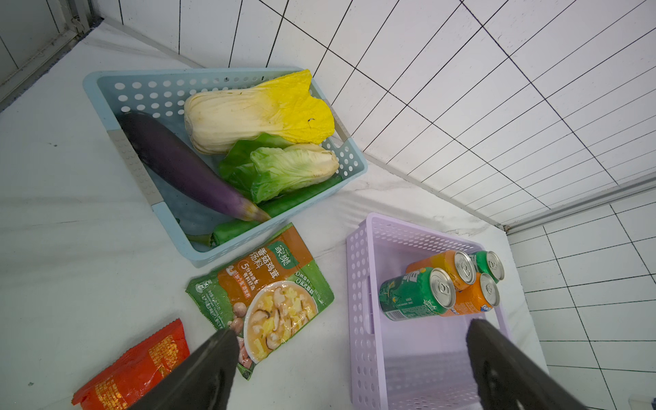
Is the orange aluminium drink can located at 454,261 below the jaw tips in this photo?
no
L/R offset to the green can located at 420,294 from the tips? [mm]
right by 115 mm
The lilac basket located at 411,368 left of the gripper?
no
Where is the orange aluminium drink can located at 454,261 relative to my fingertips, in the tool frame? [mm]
right by 189 mm, then down by 160 mm, then forward by 238 mm
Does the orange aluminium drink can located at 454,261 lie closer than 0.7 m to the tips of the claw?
yes
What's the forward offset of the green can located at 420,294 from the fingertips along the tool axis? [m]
approximately 0.178 m
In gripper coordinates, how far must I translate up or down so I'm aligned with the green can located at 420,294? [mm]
down by 165 mm
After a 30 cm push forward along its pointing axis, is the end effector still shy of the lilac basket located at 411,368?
no
